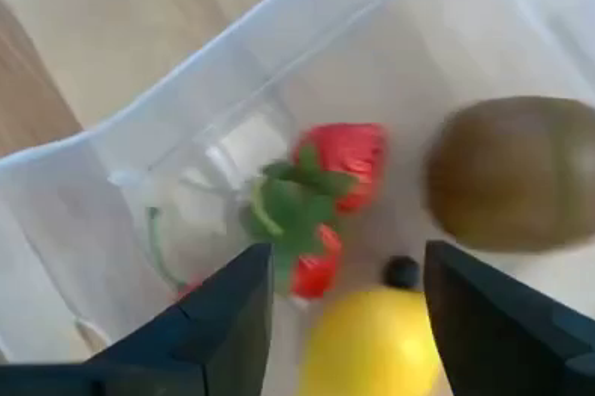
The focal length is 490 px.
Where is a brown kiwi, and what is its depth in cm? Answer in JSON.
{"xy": [527, 176], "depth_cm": 14.4}
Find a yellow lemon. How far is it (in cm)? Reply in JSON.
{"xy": [373, 355], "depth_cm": 15.3}
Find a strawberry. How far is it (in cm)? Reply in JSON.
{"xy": [336, 163], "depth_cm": 15.0}
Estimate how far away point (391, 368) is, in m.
0.153
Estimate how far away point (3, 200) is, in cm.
19.9
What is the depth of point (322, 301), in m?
0.195
